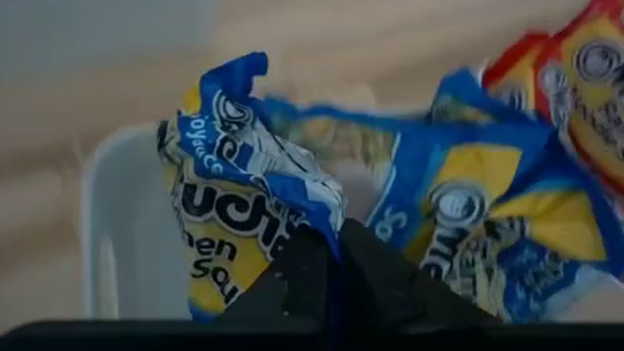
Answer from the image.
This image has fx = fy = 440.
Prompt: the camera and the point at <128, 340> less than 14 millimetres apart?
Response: no

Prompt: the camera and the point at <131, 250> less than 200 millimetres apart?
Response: no

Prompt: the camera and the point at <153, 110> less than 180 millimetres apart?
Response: no

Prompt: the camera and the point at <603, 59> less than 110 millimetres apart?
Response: no

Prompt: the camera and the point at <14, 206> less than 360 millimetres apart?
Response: yes

